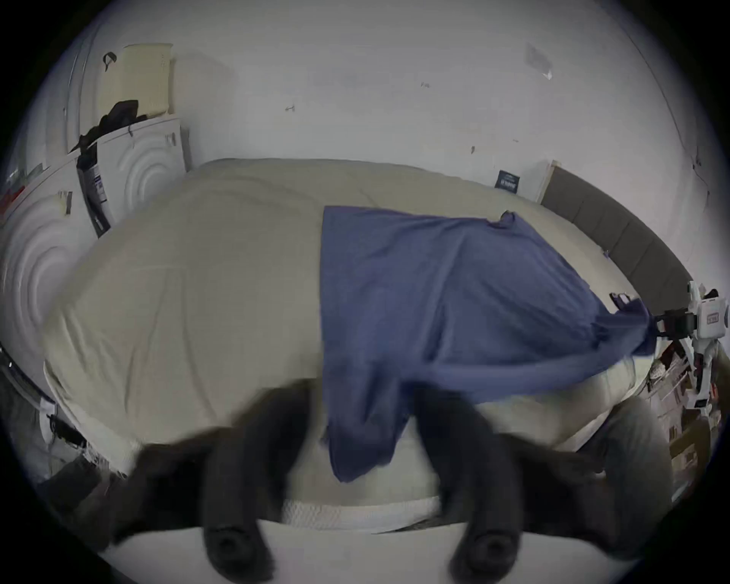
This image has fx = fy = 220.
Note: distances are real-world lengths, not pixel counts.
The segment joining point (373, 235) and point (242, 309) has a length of 23.3 centimeters.
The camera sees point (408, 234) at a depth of 36.8 centimeters.
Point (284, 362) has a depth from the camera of 18.5 centimeters.
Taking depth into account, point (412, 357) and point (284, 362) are 12.2 centimeters apart.
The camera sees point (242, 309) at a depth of 21.9 centimeters.
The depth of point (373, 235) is 35.3 centimeters.
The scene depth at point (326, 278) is 27.3 centimeters.
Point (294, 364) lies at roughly 18.6 centimeters from the camera.
